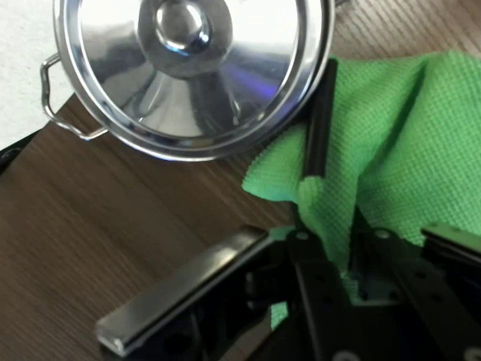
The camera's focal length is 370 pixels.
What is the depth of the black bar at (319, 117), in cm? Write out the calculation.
Actual size ≈ 4.5 cm
Edges: (312, 176), (327, 62)
Size in the image = sqrt((327 - 312)^2 + (176 - 62)^2) = 115 px
Distance from the camera = focal length * actual size / size in the image = 370 * 4.5 / 115 = 14.5 cm
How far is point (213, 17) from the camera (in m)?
0.13
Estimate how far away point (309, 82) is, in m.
0.14
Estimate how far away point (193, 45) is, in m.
0.13
